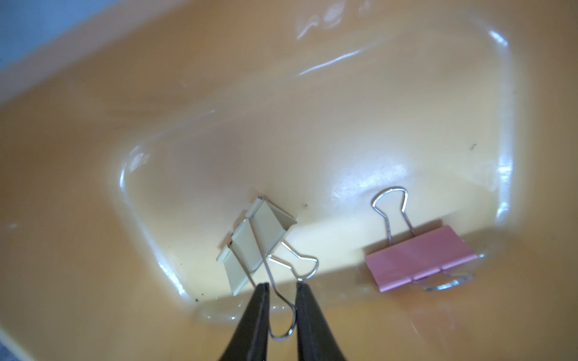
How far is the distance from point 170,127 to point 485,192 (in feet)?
0.56

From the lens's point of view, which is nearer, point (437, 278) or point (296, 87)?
point (296, 87)

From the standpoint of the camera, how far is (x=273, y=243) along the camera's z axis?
12.2cm

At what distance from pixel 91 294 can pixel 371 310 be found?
0.16 metres

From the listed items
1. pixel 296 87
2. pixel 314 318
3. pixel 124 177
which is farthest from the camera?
pixel 124 177

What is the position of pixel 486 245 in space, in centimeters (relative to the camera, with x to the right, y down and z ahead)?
(11.8, 3.5, 11.6)

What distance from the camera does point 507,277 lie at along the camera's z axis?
109 mm

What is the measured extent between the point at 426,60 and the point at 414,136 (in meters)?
0.03

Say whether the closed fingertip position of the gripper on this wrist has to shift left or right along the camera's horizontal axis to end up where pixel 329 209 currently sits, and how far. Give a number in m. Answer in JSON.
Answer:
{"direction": "right", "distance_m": 0.027}

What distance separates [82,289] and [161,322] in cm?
5.2

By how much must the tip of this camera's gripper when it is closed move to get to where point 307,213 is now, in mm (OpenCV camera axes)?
(15, -32, 24)

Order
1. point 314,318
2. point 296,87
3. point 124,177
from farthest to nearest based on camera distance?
1. point 124,177
2. point 296,87
3. point 314,318

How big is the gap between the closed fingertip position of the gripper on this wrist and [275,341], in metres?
0.07

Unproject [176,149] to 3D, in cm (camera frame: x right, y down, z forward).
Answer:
(-5.8, -1.6, 11.1)

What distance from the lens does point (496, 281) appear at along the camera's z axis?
0.365 ft

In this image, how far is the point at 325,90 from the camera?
9.7 cm

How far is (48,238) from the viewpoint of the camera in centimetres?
9.4

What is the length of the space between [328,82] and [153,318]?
6.58 inches

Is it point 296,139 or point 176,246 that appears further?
point 176,246

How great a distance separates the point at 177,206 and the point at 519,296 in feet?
0.62

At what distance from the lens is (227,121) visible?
4.11 inches

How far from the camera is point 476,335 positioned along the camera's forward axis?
0.10 metres

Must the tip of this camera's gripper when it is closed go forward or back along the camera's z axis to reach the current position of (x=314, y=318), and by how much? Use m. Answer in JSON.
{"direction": "back", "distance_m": 0.023}

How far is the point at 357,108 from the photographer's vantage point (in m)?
0.10

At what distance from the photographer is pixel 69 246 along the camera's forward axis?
0.331ft

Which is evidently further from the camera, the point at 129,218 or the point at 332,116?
the point at 129,218

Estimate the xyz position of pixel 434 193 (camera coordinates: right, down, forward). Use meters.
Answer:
(0.084, 0.007, 0.111)
